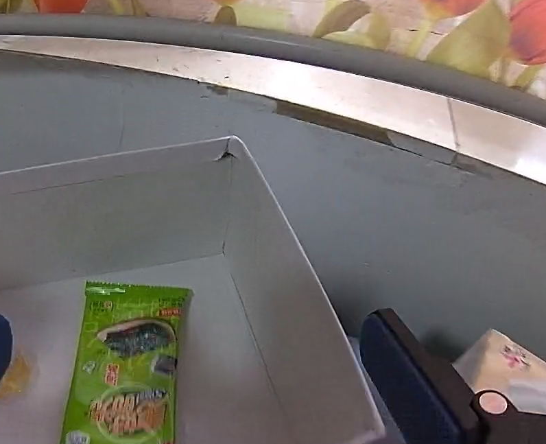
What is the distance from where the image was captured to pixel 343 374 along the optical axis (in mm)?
181

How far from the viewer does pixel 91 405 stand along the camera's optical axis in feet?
0.755

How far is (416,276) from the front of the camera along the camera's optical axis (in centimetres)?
36.7

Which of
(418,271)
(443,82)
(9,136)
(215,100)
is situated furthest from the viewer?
(9,136)

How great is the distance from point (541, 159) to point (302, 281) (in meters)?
0.247

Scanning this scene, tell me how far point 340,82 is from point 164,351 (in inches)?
9.69

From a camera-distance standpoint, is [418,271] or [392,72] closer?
[392,72]

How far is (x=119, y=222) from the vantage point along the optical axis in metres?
0.284

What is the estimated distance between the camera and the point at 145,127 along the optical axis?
0.350 metres

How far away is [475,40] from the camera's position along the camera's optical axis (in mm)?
231

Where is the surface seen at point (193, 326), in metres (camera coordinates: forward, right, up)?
(0.302, -0.057, -0.078)

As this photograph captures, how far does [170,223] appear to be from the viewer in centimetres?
30.4

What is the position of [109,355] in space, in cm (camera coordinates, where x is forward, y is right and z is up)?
(25.7, -10.6, -9.1)

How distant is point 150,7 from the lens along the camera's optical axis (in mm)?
252

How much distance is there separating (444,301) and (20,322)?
1.206 ft

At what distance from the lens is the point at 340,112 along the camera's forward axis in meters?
0.301

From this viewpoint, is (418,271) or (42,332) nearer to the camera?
(42,332)

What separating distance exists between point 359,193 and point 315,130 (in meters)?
0.063

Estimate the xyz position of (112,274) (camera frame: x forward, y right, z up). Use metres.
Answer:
(0.318, -0.127, -0.044)

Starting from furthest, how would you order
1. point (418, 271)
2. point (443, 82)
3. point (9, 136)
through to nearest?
point (9, 136) → point (418, 271) → point (443, 82)

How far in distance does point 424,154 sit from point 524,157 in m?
0.096

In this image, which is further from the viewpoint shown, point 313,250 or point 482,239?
point 313,250

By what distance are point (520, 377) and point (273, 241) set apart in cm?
17.7
